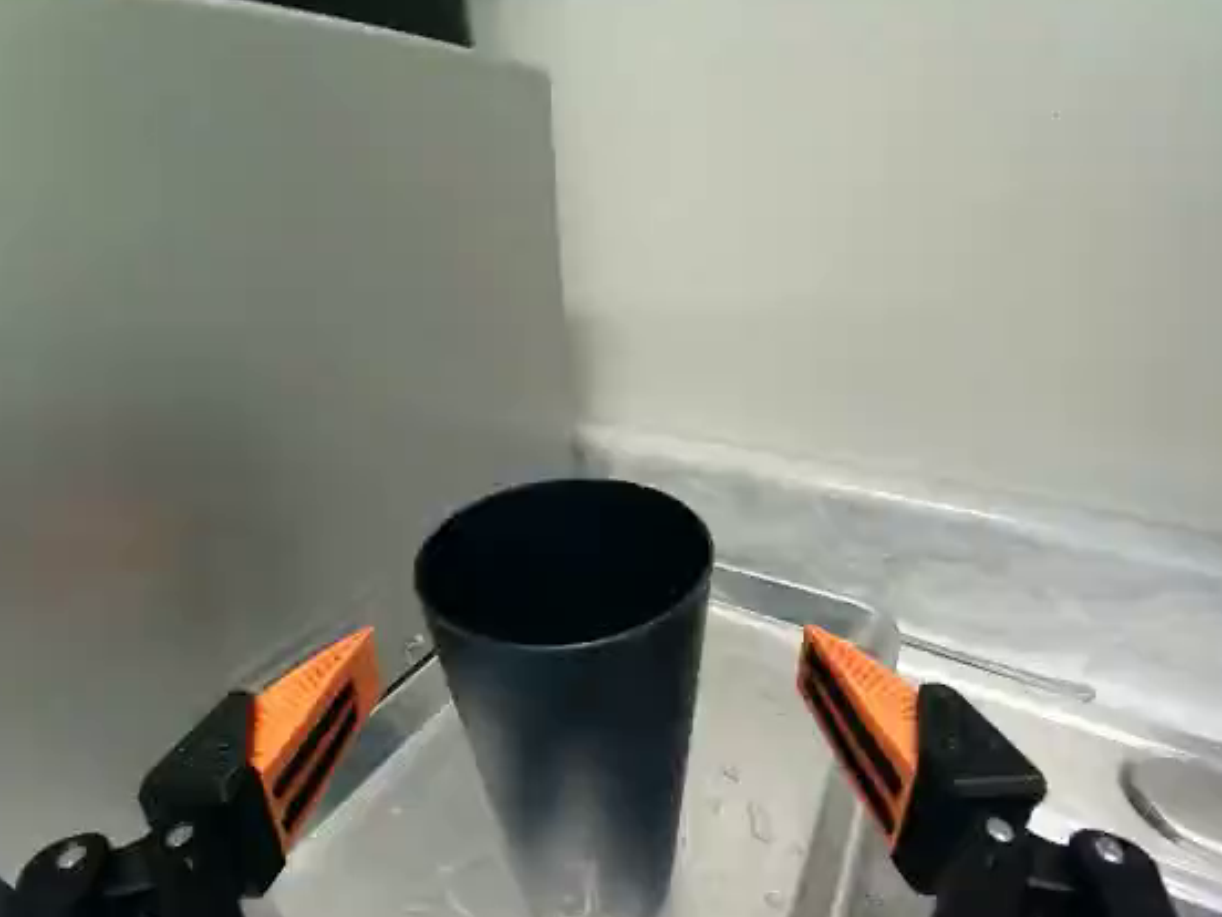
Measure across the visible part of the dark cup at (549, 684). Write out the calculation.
True size ≈ 16.0 cm
Edge pixels: (525, 897), (573, 479)
Size in the image = √((573 - 525)² + (897 - 479)²) = 421 px
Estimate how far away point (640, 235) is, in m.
0.367
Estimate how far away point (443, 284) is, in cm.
26.0
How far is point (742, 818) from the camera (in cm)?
24.5
